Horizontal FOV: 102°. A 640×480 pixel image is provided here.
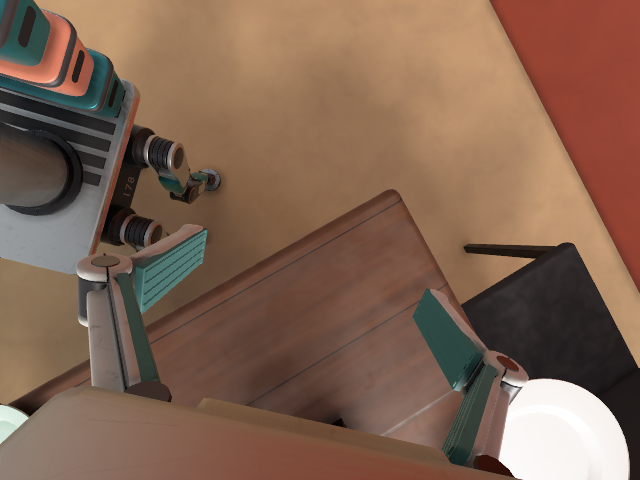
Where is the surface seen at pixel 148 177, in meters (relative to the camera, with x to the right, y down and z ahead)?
(-0.760, -0.277, 1.153)

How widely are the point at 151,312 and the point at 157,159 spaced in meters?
0.781

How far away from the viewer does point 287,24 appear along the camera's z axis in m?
1.195

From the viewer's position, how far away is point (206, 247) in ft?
3.848

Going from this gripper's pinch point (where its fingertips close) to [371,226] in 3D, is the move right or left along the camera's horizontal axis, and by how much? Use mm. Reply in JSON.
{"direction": "right", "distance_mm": 81}

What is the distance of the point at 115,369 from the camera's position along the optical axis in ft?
0.231

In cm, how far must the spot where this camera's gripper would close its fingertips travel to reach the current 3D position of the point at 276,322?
24.3

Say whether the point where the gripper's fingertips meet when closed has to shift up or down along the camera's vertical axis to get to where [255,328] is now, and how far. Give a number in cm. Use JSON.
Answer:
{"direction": "down", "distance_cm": 10.7}

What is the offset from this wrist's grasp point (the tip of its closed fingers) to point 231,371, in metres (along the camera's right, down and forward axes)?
(-0.126, 0.169, 0.209)

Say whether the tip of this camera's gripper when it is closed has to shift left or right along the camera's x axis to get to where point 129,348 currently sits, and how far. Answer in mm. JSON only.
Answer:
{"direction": "left", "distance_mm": 49}

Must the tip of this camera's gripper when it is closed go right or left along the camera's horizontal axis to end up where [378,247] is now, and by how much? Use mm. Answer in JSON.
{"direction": "right", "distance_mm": 92}

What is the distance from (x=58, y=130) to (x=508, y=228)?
1.688 meters

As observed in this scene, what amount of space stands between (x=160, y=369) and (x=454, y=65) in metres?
1.614

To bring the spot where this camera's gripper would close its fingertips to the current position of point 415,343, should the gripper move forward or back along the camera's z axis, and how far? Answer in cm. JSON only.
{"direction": "forward", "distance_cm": 23.0}

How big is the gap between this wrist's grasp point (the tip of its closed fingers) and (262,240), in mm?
1053

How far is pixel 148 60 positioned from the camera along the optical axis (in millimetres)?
1150

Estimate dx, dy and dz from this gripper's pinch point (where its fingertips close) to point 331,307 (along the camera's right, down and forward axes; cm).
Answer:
(2.0, 7.9, 22.0)

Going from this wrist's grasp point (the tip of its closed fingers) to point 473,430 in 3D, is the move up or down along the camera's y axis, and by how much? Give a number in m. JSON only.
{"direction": "down", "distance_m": 0.035}

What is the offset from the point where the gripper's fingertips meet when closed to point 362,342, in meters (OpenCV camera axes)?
(0.067, 0.133, 0.223)

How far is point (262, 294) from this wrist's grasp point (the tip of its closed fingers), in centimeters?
23.4
